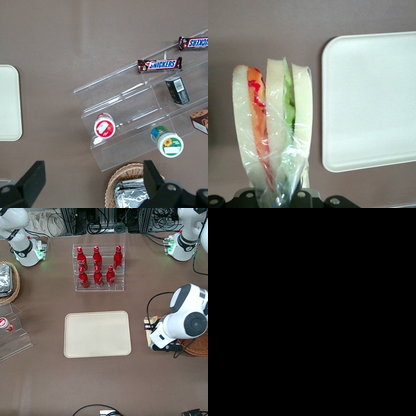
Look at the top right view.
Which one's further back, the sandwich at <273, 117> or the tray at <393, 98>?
the tray
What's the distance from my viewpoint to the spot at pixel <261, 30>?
0.299 meters
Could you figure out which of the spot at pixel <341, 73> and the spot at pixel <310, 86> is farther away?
the spot at pixel <341, 73>
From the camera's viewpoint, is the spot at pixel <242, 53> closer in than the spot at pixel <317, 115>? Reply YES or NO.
YES
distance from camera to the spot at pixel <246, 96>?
0.116 meters
